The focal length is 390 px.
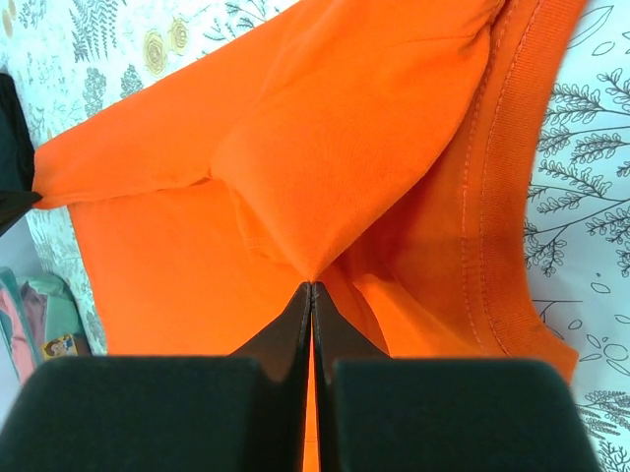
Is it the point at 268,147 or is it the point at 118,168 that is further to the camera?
the point at 118,168

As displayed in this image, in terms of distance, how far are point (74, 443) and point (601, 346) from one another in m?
0.201

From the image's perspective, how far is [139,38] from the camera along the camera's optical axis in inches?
13.19

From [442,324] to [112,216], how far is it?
1.357 feet

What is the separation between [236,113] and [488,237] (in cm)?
18.6

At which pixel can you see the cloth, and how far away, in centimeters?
(325, 158), 17.3 centimeters

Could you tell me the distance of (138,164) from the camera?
374 millimetres

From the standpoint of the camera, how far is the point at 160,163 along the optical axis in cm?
34.9

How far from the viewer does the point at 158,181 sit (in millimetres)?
360

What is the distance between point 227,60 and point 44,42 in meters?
0.361

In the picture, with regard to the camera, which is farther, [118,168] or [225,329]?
[118,168]

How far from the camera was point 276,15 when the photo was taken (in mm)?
233

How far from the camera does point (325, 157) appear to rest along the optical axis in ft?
0.569

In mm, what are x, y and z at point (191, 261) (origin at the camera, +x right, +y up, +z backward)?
(-118, -20, -369)

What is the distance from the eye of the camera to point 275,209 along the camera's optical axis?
0.560 feet

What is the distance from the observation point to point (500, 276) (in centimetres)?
18.2

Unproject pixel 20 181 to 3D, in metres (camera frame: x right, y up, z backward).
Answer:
(-0.458, 0.091, -0.593)
